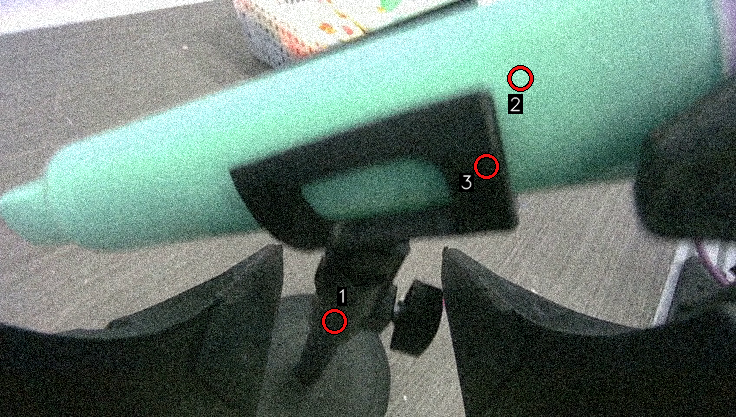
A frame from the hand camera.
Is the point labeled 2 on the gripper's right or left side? right
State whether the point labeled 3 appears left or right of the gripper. right
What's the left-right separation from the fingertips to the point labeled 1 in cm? 0.9 to the left
